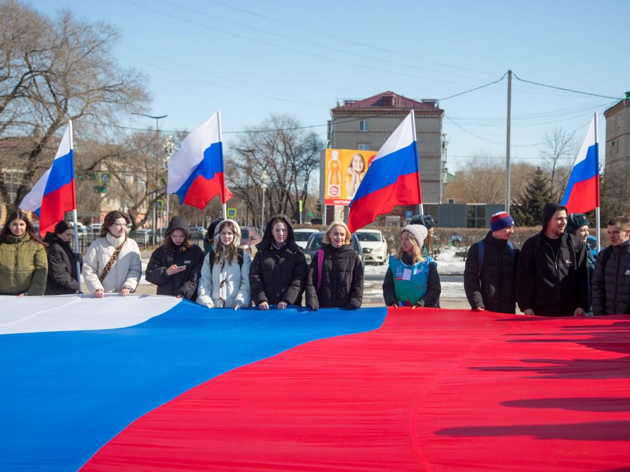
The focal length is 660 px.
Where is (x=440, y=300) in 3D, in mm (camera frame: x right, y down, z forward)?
(2871, 1468, 15027)

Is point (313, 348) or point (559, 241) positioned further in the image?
point (559, 241)

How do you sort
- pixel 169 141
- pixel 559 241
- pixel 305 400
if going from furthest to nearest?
pixel 169 141 → pixel 559 241 → pixel 305 400

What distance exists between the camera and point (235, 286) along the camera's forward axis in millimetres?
6921

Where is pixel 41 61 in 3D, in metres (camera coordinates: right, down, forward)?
(-10.95, -7.02, 26.03)

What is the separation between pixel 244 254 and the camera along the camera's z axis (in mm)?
6981

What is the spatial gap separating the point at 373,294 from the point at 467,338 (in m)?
11.1

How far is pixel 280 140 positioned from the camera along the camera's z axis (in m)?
67.4

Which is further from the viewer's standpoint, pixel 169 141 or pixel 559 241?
pixel 169 141

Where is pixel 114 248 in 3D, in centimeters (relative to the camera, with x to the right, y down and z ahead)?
(-218, 14, 711)

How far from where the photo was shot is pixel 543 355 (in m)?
4.54

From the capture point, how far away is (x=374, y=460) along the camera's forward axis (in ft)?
9.23

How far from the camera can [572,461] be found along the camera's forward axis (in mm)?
2638

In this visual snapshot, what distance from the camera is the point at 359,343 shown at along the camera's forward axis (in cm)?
521

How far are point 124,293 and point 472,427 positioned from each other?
186 inches

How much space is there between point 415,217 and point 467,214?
53020mm

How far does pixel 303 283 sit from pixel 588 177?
4384 millimetres

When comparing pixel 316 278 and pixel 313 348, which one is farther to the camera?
pixel 316 278

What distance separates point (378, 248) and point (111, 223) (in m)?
18.8

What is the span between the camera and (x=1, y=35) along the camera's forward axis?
80.2ft

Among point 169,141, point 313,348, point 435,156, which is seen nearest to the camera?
point 313,348

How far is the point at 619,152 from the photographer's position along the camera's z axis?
67499 millimetres

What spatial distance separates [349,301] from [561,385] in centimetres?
337
